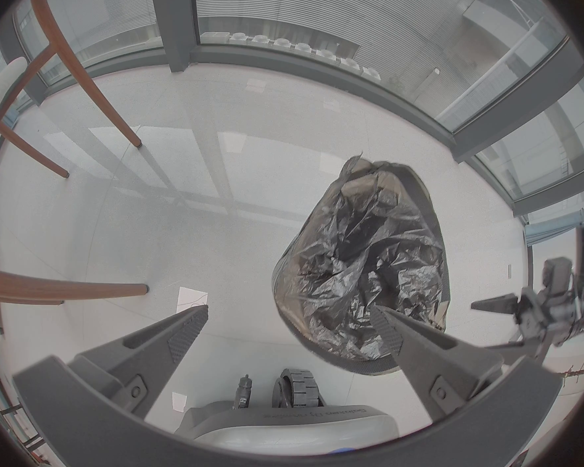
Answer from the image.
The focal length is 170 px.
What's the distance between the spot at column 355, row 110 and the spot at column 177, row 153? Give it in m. about 0.670 m
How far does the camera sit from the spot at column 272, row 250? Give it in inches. about 16.1 in
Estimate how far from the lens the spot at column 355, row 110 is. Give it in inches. about 22.6 in
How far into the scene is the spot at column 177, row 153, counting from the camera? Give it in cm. about 38.6 cm
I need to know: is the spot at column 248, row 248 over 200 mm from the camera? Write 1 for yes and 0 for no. 1
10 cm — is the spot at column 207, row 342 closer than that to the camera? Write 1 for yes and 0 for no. 0
